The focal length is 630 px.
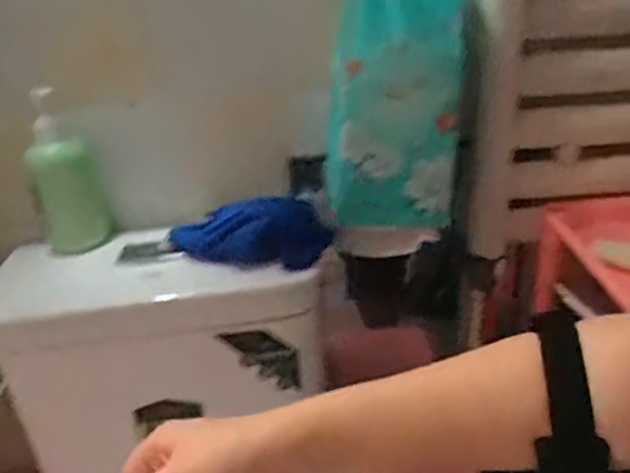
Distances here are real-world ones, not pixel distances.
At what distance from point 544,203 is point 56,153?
608 millimetres

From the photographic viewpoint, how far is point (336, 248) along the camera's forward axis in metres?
0.744

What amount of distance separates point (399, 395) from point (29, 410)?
51.5cm

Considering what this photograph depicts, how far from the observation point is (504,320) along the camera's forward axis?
0.848 meters

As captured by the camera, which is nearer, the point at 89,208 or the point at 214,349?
the point at 214,349

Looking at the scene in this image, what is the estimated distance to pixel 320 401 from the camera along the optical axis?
36.9 cm

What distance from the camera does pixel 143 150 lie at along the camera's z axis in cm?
88.0

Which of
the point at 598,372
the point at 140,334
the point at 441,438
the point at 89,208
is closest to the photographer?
the point at 598,372

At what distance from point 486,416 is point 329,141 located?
0.493 m

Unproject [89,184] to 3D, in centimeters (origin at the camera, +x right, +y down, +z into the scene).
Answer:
(-27.6, -6.3, 76.1)

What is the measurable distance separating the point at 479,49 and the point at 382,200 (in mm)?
284

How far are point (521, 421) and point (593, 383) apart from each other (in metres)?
0.044

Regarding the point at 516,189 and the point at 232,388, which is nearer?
the point at 232,388

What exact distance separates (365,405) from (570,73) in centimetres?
65.1

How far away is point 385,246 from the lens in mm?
748

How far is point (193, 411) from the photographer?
0.717 meters

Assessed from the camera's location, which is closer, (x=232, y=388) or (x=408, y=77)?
(x=232, y=388)

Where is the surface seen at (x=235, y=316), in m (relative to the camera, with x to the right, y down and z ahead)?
(-0.085, 0.086, 0.675)

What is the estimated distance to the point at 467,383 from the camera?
1.154 feet

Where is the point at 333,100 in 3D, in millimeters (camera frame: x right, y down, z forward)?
(22, -161, 738)

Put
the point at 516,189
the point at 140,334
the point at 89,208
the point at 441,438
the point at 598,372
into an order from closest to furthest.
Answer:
the point at 598,372, the point at 441,438, the point at 140,334, the point at 89,208, the point at 516,189

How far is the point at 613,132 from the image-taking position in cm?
85.1

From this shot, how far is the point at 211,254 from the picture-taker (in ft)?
2.309
